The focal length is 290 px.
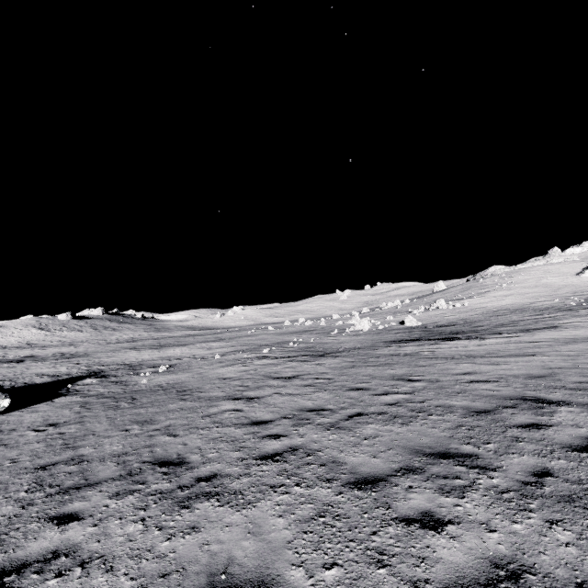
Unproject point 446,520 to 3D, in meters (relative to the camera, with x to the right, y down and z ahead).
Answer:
(2.05, 3.04, 3.95)

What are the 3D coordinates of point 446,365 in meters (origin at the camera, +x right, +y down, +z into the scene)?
(6.65, 3.10, 12.78)

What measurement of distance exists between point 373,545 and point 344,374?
9650mm

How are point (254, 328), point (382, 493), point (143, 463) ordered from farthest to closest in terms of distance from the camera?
1. point (254, 328)
2. point (143, 463)
3. point (382, 493)

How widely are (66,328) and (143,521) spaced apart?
83.5m

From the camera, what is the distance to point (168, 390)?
47.9ft

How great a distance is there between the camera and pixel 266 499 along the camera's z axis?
15.9 feet

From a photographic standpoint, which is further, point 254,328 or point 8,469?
point 254,328

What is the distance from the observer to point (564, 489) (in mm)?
4273

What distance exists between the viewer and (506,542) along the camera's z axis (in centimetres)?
350

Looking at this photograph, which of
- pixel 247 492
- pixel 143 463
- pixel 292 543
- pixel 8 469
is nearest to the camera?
pixel 292 543

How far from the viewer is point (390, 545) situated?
3654mm

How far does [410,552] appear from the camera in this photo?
11.5 feet

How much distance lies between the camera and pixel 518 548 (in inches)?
134

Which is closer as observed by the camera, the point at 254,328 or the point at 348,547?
the point at 348,547

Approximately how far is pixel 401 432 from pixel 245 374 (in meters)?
10.7

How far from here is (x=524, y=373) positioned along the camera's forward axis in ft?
33.6

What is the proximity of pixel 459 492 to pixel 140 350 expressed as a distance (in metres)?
38.4

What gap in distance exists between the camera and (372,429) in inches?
278

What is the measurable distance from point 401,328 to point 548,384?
76.9ft

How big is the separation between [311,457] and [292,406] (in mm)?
3497

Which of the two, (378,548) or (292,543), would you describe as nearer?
(378,548)

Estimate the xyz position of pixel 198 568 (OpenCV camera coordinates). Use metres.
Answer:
(-1.18, 3.41, 3.66)
